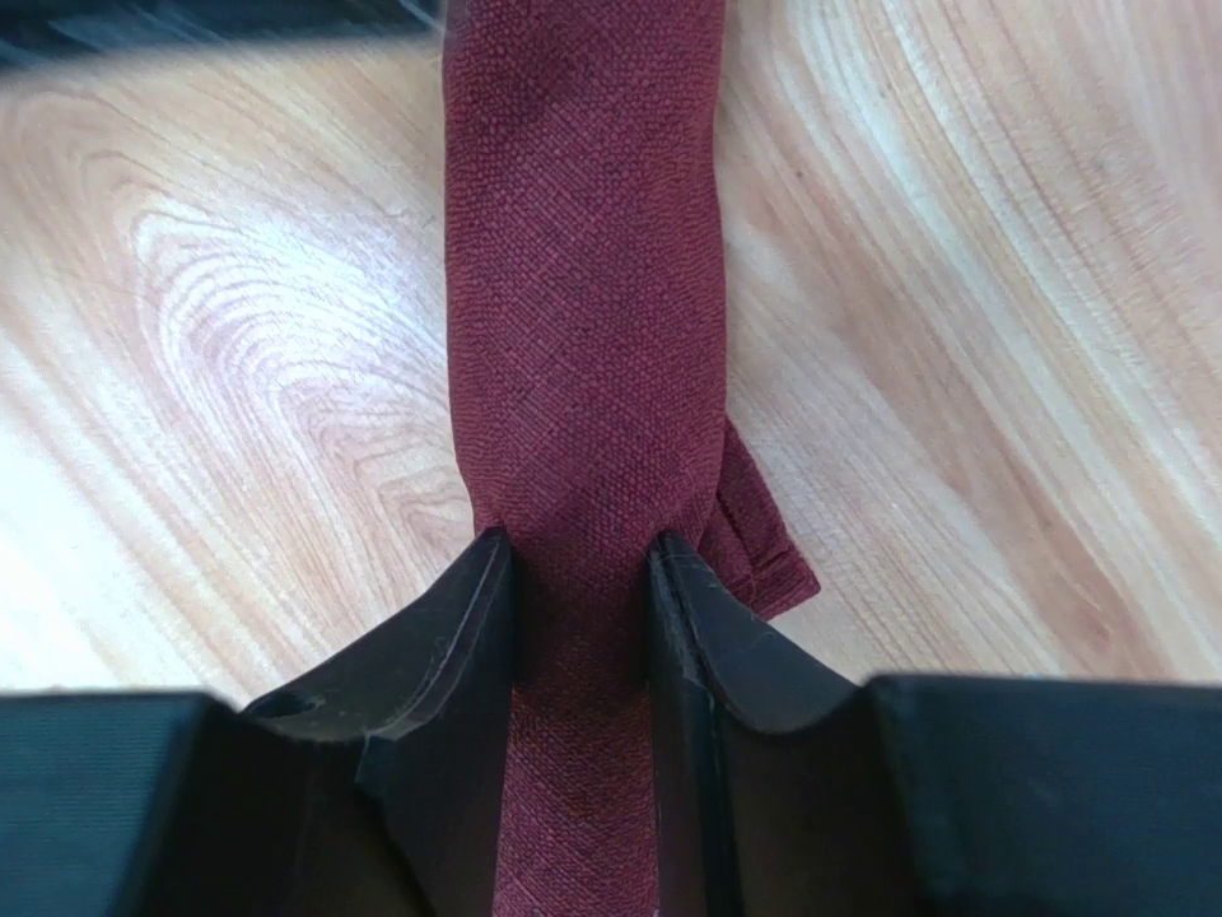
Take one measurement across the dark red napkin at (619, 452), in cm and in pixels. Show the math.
Physical size ≈ 5.2 cm
Endpoints: (461, 467), (740, 441)
Apparent size = √((740 - 461)² + (467 - 441)²) = 280 px
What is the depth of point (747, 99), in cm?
14.2
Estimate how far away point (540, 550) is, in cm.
13.2
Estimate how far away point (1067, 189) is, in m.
0.141
